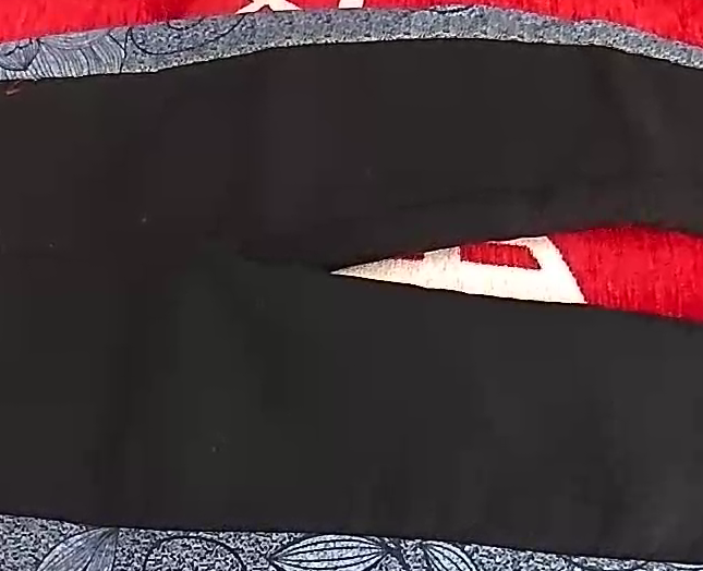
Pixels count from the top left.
* **Distance (the surface at 574,17, the surface at 620,235):** 0.18 metres
* **the surface at 285,135 or the surface at 574,17 farther away:** the surface at 574,17
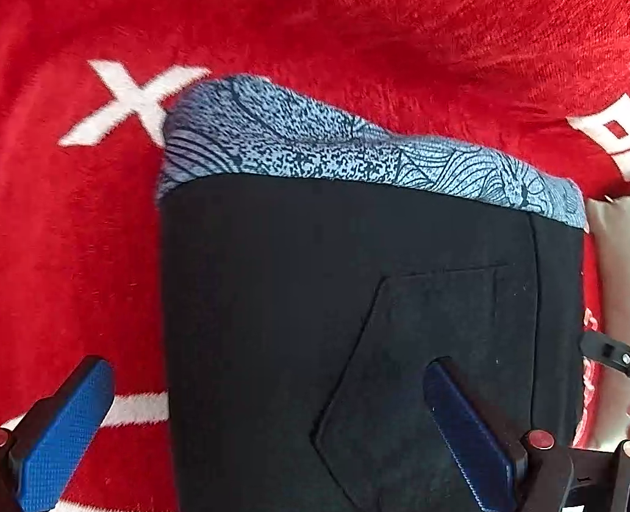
* **Distance (the surface at 169,495, the surface at 439,400):** 0.12 metres
* **the surface at 130,97 or the surface at 534,328 farther away:** the surface at 534,328
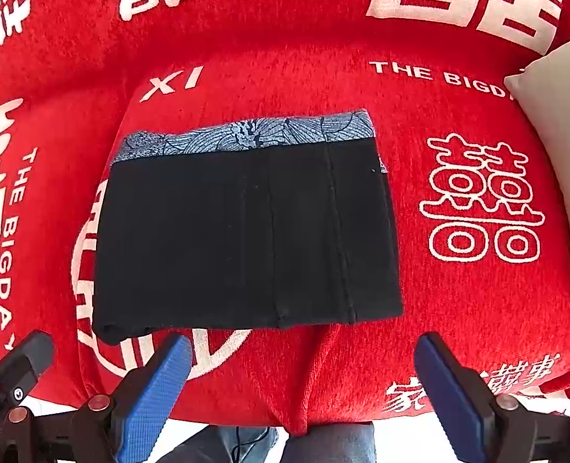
* **Distance (the surface at 303,36, the surface at 308,62):** 0.04 metres
* **the surface at 210,355 or the surface at 69,220 farther away:** the surface at 69,220
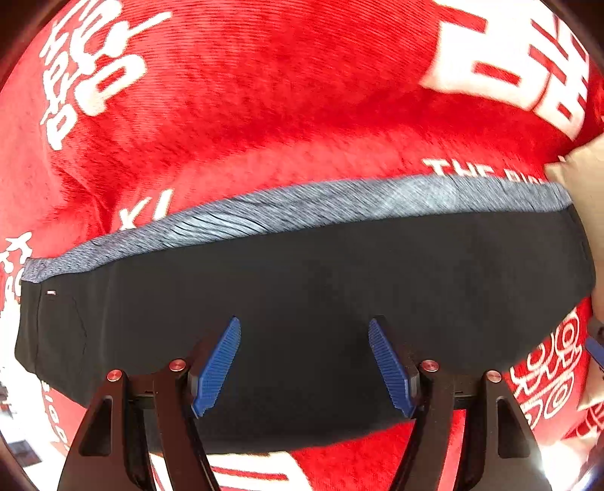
* **Distance (the surface at 323,239, the surface at 468,311):** 0.12 metres
* **the surface at 299,387 or the surface at 288,281 farther away:** the surface at 288,281
